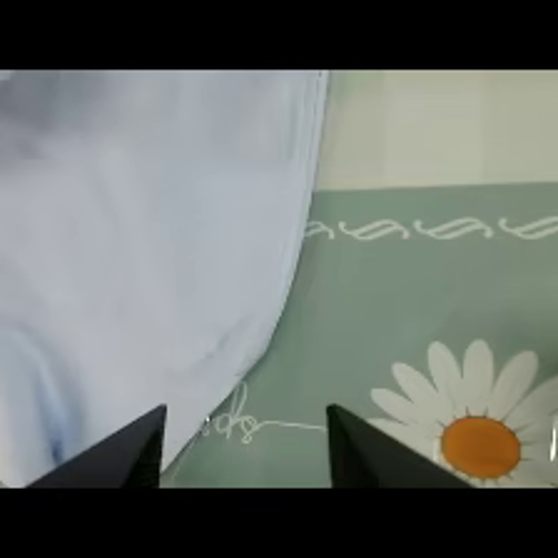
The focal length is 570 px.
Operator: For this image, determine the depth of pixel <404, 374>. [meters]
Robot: 0.291 meters
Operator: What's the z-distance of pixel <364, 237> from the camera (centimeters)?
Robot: 26.9 centimeters
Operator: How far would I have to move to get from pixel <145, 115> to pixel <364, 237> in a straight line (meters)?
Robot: 0.124 meters
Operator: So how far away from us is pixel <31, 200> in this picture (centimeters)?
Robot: 33.7 centimeters
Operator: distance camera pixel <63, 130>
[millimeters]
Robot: 306 millimeters
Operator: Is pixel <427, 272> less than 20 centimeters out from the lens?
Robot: no
